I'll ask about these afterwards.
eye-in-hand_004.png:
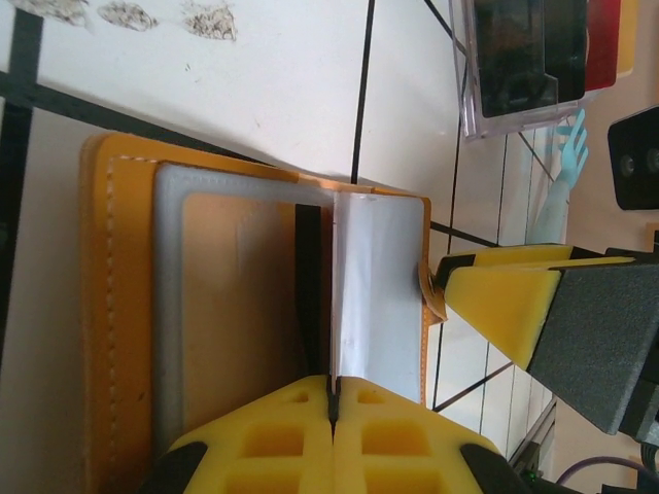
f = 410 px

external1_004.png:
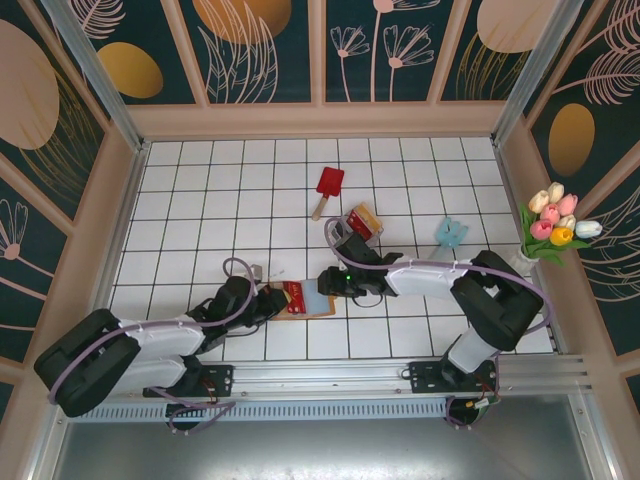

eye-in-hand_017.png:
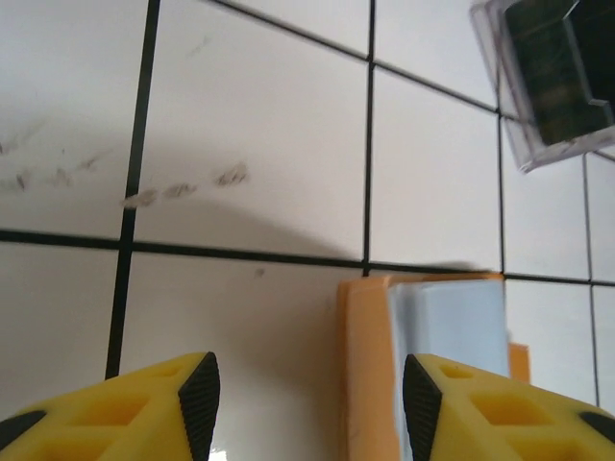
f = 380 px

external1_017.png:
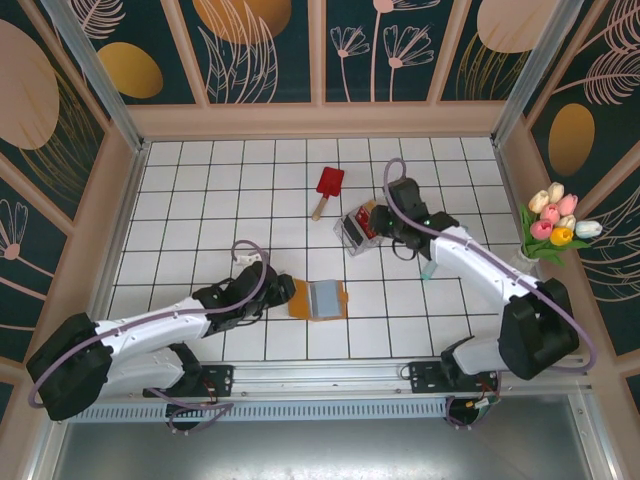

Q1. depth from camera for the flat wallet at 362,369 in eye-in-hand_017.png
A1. About 6.1 inches

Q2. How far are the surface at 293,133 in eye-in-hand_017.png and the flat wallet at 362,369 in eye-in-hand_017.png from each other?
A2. About 4.0 inches

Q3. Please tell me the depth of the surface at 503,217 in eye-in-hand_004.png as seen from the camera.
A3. About 12.5 inches

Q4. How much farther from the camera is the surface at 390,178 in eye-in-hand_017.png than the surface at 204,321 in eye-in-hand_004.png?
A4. 4.0 inches

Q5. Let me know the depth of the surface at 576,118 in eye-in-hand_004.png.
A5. About 17.3 inches

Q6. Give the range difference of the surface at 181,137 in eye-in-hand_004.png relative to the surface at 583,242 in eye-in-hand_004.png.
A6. About -21.9 inches

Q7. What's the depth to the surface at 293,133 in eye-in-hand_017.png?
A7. About 6.3 inches

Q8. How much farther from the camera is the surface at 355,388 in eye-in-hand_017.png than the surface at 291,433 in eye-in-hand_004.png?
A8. 3.4 inches

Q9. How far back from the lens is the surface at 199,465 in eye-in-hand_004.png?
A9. About 2.3 inches

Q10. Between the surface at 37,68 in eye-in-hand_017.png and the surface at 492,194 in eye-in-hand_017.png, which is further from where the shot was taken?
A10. The surface at 492,194 in eye-in-hand_017.png

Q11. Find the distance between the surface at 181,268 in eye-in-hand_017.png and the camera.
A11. About 5.3 inches

